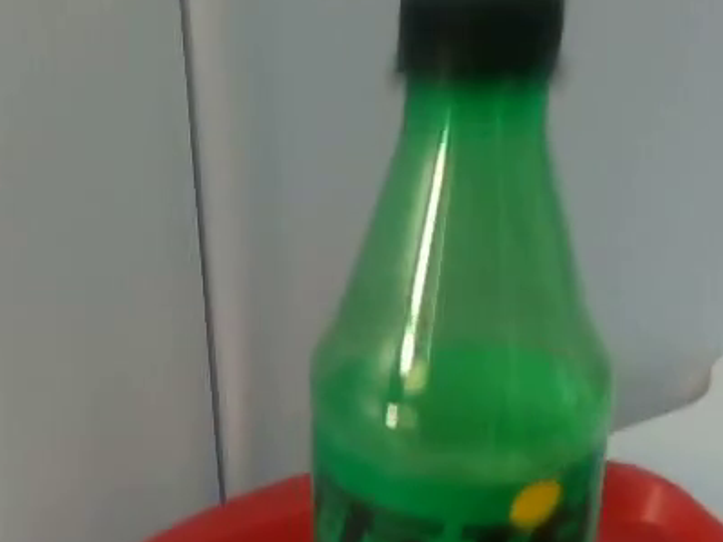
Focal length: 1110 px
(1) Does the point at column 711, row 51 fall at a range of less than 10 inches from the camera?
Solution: no
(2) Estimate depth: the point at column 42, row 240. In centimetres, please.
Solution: 36.3 centimetres
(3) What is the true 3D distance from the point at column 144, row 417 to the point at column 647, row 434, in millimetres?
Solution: 246 millimetres
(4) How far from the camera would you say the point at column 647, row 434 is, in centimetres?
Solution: 52.7 centimetres
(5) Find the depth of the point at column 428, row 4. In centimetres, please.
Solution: 19.3 centimetres
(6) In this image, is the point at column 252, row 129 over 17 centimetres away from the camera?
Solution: yes
